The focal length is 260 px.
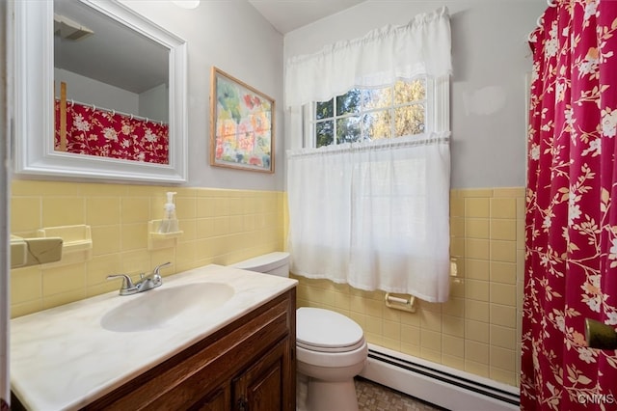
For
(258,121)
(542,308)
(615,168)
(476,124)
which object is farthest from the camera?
(258,121)

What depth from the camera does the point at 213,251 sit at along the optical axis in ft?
4.57

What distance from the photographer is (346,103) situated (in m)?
1.74

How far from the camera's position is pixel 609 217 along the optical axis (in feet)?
1.91

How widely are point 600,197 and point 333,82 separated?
1.37m

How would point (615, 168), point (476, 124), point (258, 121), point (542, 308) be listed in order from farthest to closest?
point (258, 121)
point (476, 124)
point (542, 308)
point (615, 168)

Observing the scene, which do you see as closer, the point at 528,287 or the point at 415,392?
the point at 528,287

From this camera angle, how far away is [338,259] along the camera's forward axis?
65.2 inches

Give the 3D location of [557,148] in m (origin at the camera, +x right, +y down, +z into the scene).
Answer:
(0.87, -0.20, 0.90)

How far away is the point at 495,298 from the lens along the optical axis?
4.33ft

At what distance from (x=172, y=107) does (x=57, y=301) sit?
33.7 inches

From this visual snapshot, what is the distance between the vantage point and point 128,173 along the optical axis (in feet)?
3.39

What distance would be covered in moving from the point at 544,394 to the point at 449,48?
1.53 metres

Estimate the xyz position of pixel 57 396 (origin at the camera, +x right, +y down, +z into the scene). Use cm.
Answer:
(-46, 35, 48)

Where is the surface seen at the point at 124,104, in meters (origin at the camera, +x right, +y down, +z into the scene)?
(-0.74, -0.40, 1.04)

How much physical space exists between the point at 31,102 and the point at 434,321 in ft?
6.43

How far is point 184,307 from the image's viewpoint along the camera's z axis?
1.08 meters

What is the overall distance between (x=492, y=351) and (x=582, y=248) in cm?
90

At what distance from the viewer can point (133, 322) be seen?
0.93 meters

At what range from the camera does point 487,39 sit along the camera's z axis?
1.32 metres

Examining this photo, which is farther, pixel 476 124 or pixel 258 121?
pixel 258 121

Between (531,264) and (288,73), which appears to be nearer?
(531,264)

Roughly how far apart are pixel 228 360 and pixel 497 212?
1.37m
